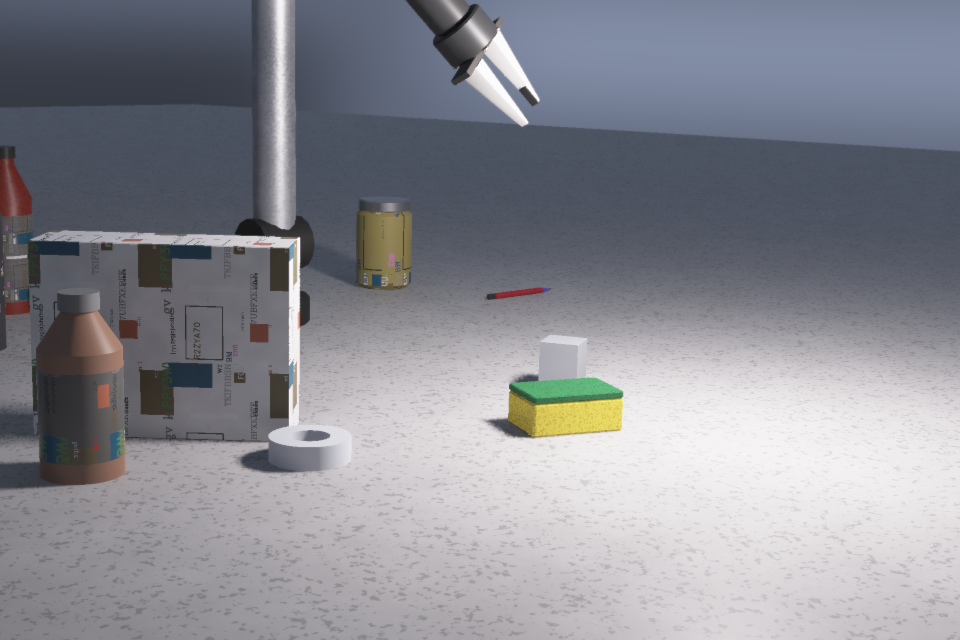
Q: Say whether pixel 682,571 sits closer to the lens than the sponge at 565,407 does.
A: Yes
Q: What's the camera's distance to the box at 185,325? Use centimeters. A rough figure will do.
A: 111
Q: What depth does the camera see the block at 562,358 at? Use centimeters. A rough figure will do.
A: 132
